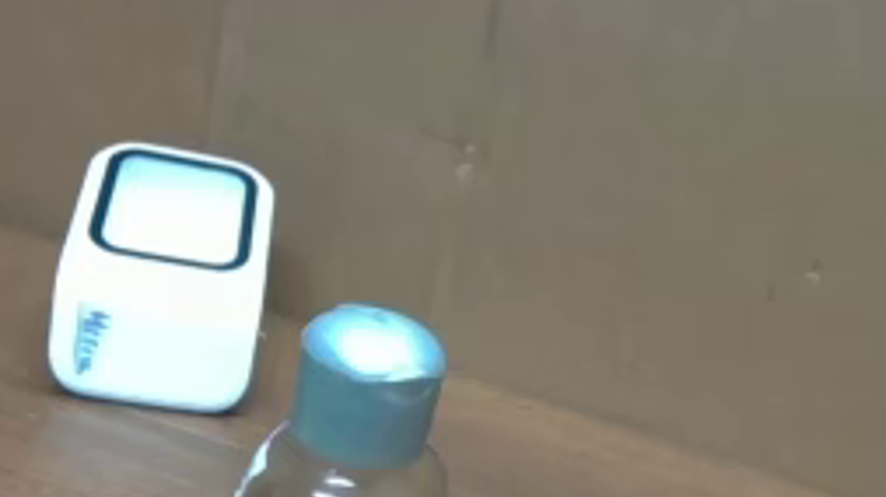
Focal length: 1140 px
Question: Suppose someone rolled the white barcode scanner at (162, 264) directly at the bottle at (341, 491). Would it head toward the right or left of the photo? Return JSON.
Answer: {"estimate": "right"}

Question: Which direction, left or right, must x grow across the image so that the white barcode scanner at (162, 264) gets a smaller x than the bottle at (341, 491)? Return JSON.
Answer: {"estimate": "right"}

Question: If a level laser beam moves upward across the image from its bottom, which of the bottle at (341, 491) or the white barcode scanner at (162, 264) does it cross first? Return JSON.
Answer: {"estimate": "the bottle"}

